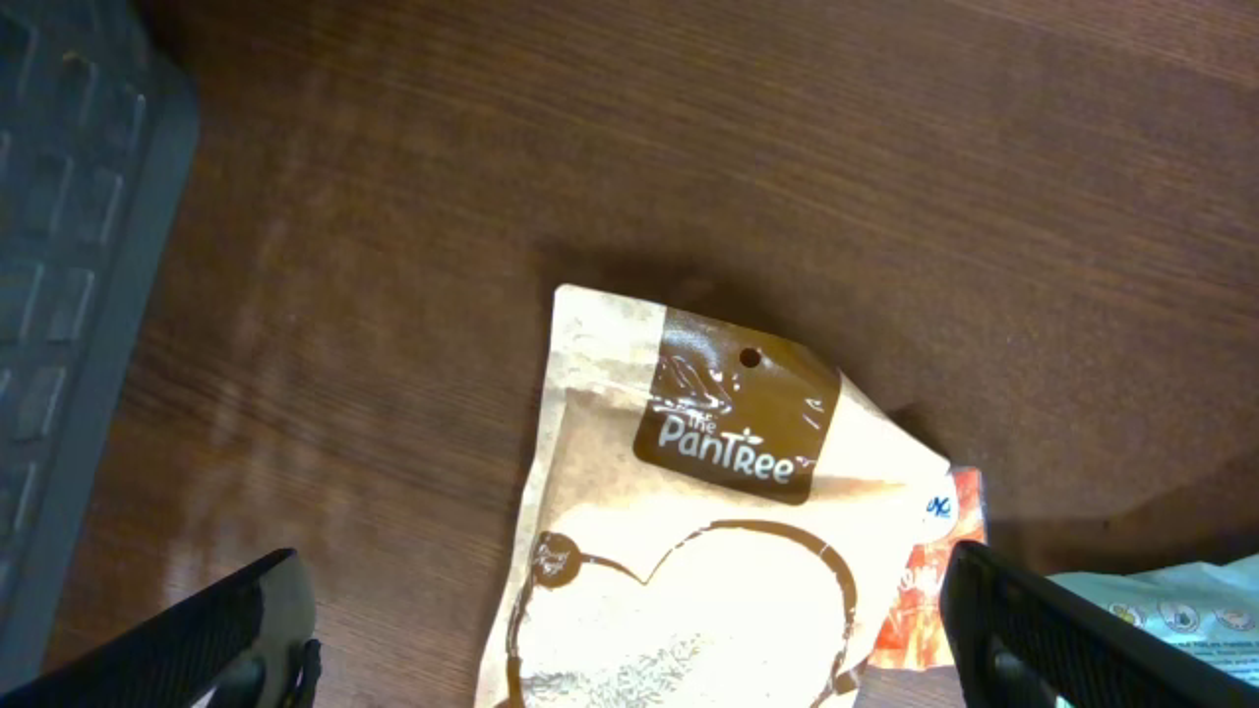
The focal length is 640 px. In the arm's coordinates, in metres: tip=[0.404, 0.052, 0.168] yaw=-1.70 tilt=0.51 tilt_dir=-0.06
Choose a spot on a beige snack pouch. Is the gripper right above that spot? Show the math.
Beige snack pouch: pixel (728, 488)
Going straight down, the gripper lands at: (642, 462)
Error right in the picture ≈ 0.033 m
Error up in the picture ≈ -0.009 m
Picture right, in the arm's axes = (cos(yaw), sin(yaw)) = (cos(-1.70), sin(-1.70)) = (-0.129, -0.992)
Picture up, in the arm's axes = (-sin(yaw), cos(yaw)) = (0.992, -0.129)
Move = error right * picture right + error up * picture up = 0.033 * (-0.129, -0.992) + (-0.009) * (0.992, -0.129) = (-0.013, -0.032) m
Target = tip + move = (0.404, 0.052) + (-0.013, -0.032) = (0.391, 0.020) m
Length of the move = sqrt((-0.013)^2 + (-0.032)^2) = 0.035 m
Lined up (within 0.02 m)? 0.035 >= 0.02, so no
